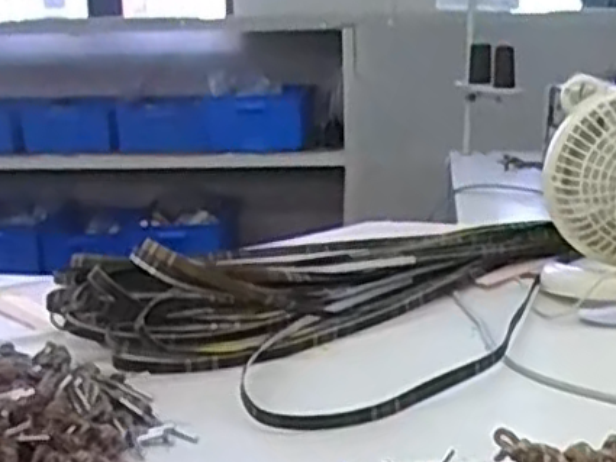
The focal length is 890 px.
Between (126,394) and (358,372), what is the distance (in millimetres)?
234

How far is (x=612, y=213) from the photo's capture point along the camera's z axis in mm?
1013

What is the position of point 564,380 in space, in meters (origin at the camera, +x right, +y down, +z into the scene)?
(0.264, 0.154, 0.908)

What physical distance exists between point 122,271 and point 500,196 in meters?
1.017

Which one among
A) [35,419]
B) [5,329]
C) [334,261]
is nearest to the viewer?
[35,419]

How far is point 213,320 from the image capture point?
1.015 meters

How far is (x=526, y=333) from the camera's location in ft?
3.291

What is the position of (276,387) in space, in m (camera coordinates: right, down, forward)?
(-0.031, 0.150, 0.861)

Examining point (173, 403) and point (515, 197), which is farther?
point (515, 197)

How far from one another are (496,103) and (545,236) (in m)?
0.914

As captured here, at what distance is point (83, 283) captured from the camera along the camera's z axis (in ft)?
3.203

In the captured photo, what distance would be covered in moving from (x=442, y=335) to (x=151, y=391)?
0.331 metres

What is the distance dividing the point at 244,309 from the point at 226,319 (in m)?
0.043

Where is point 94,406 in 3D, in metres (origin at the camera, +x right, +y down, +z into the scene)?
(-0.180, 0.149, 0.765)

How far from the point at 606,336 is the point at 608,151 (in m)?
0.212

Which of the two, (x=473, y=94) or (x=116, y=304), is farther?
(x=473, y=94)

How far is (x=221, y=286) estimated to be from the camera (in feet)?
3.286

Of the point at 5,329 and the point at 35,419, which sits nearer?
the point at 35,419

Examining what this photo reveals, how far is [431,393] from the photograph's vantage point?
2.805 ft

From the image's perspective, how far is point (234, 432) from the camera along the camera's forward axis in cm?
79.4

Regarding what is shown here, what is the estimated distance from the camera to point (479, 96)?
214.5 cm

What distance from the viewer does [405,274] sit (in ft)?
3.824

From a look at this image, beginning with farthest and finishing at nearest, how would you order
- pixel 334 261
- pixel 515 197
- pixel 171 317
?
pixel 515 197 → pixel 334 261 → pixel 171 317
